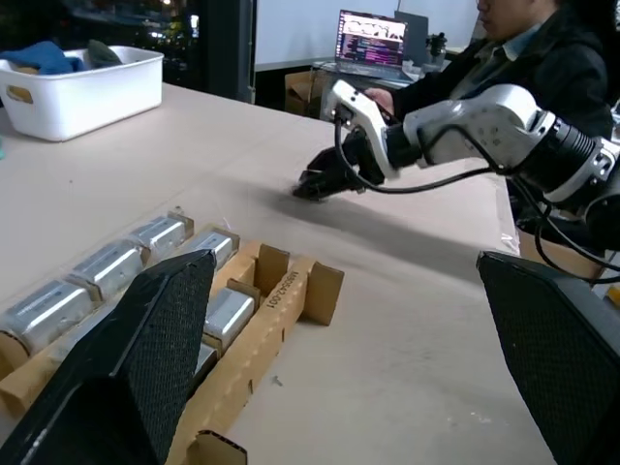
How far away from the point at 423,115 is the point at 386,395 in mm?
258

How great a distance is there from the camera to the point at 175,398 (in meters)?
0.08

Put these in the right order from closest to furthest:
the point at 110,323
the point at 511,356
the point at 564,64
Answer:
the point at 110,323 < the point at 511,356 < the point at 564,64

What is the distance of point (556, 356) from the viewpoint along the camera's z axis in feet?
0.23

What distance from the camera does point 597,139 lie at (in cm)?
32.9

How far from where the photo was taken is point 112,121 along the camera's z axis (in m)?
0.59

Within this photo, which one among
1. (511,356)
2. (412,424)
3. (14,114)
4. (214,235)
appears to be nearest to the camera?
(511,356)

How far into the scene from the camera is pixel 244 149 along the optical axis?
1.883 feet

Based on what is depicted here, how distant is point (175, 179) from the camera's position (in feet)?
1.52

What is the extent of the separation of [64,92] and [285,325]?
0.45 meters

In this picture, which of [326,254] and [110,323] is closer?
[110,323]

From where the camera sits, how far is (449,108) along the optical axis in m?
0.35

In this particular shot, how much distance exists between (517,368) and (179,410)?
7.3 centimetres

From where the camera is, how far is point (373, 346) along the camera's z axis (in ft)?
0.92

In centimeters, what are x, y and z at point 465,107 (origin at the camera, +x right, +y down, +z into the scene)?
(14.1, -11.6, 34.3)

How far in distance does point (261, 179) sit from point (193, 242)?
0.741 ft

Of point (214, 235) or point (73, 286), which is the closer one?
point (73, 286)

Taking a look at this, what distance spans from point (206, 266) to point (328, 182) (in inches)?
13.42

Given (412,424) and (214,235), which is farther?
(214,235)

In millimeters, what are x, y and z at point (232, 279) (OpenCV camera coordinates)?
(-51, 30, 256)

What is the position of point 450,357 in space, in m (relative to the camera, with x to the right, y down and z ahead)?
(0.103, 0.090, 0.279)

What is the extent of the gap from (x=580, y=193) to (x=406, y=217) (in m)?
0.17

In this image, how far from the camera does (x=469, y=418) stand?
0.24 meters
